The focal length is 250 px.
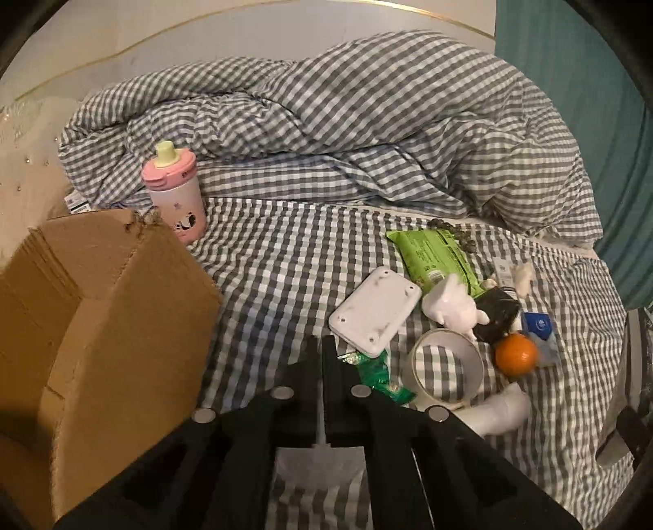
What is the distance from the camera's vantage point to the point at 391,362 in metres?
0.239

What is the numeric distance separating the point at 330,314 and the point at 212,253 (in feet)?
0.647

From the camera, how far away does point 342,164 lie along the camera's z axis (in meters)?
0.383

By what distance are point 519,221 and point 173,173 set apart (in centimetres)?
56.3

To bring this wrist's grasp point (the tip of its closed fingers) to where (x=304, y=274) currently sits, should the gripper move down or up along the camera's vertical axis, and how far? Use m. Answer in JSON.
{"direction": "up", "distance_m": 0.040}

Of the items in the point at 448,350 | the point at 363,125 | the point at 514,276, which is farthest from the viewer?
the point at 363,125

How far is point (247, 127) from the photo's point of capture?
326mm

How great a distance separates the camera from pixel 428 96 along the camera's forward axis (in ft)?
0.881

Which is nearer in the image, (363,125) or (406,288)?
(406,288)

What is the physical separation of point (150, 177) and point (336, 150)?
11.12 inches

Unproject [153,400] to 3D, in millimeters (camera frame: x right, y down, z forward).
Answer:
(-110, 82, 128)

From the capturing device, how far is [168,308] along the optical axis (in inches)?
6.34

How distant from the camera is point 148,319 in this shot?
14.0cm

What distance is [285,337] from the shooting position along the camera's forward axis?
25.4 cm

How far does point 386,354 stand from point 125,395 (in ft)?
0.760

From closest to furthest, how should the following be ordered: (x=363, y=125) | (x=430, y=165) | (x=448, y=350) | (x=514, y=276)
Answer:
(x=448, y=350) → (x=514, y=276) → (x=363, y=125) → (x=430, y=165)

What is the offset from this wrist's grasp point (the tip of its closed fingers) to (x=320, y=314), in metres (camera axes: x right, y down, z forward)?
(0.004, 0.004, 0.146)

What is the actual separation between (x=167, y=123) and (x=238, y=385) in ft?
1.496

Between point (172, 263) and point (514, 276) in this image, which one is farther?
point (514, 276)

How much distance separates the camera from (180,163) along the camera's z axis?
28.4 cm

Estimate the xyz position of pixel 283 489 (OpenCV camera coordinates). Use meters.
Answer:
(-0.029, 0.177, 0.155)

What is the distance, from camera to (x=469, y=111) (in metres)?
0.278

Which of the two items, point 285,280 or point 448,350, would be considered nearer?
point 448,350

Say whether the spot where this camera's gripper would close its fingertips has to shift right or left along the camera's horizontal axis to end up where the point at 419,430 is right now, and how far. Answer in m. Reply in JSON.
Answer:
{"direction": "right", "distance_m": 0.030}

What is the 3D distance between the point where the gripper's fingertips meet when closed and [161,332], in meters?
0.112

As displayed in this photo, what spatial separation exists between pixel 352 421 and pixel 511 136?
1.495 feet

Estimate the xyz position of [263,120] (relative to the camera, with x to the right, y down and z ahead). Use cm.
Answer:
(-8.0, -23.5, 31.5)
